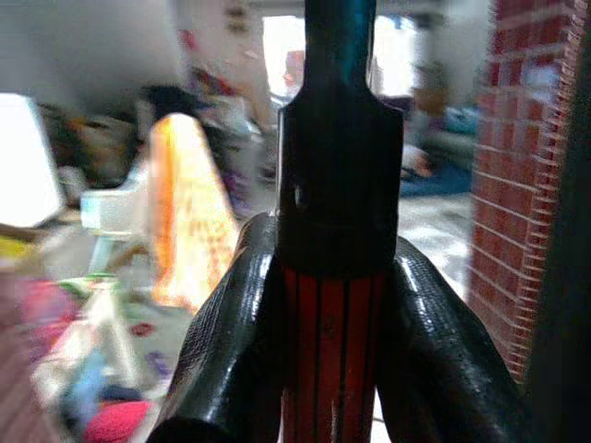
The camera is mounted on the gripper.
The distance from the camera to pixel (170, 270) minus the distance to pixel (305, 411) comes out to 110.5 centimetres.
Pixel (89, 293) sits 104.9 centimetres from the camera.
Looking at pixel (307, 243) and pixel (202, 157), what sits nearer the lens is pixel (307, 243).
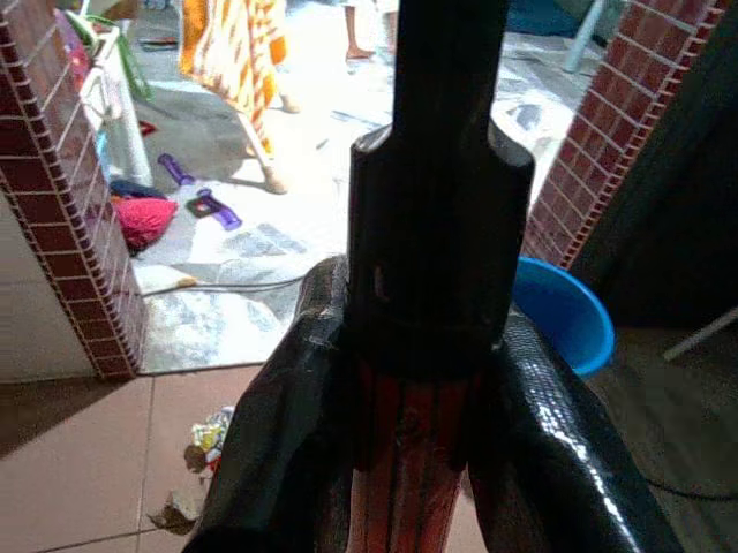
The distance from the camera to pixel (228, 251) minus the distance to pixel (143, 320) comes out to 20.4 centimetres.
Pixel (416, 403) sits 6.8 centimetres from the camera.
Looking at pixel (619, 130) and pixel (257, 248), what sits nearer the lens is pixel (619, 130).
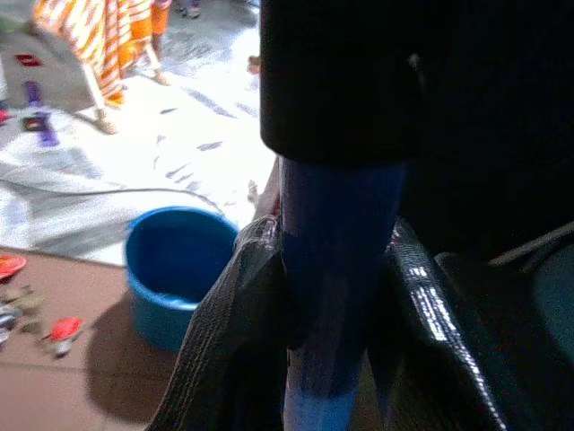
The distance from the camera to pixel (140, 181) minus the distance to pixel (70, 212) comes out to 18.5 centimetres.
Pixel (39, 239) sits 93.6 centimetres from the camera.
Looking at pixel (65, 17) and pixel (323, 301), what sits nearer the lens is pixel (323, 301).
